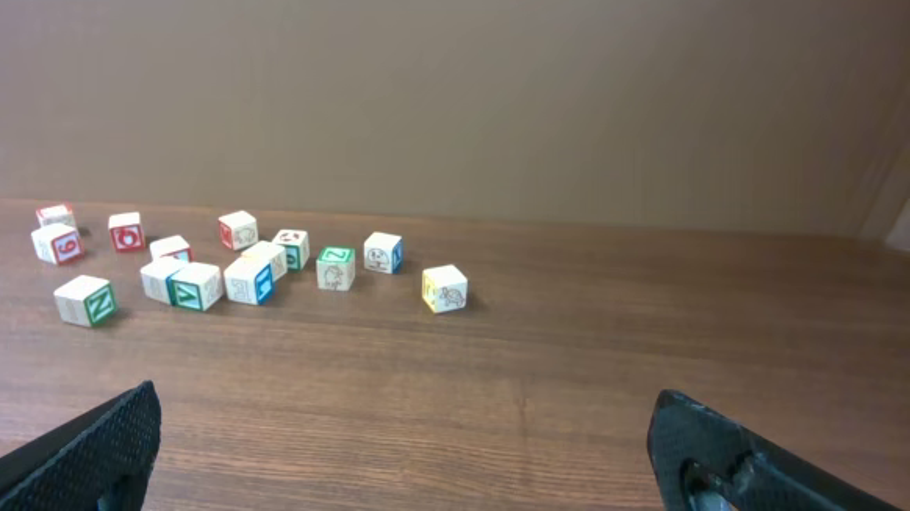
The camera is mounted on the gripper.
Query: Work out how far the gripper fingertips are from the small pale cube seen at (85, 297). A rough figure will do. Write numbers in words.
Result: forty-one centimetres
